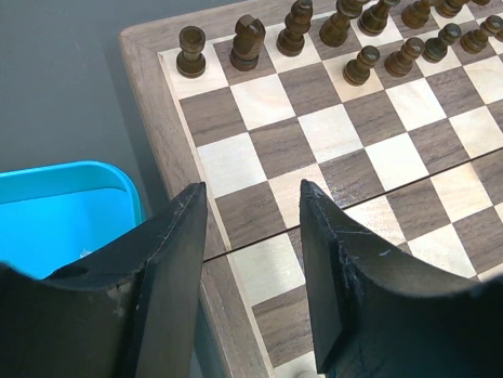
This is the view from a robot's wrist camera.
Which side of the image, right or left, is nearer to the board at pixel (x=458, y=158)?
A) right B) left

A) right

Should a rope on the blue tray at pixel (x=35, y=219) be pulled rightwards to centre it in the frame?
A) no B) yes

B) yes

